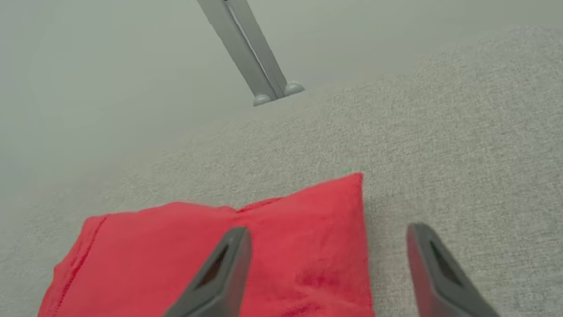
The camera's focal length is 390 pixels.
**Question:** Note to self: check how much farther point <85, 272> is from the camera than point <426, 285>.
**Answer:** 16.9 cm

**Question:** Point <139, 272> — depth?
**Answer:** 22.4 cm

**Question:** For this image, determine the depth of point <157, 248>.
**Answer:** 22.8 cm

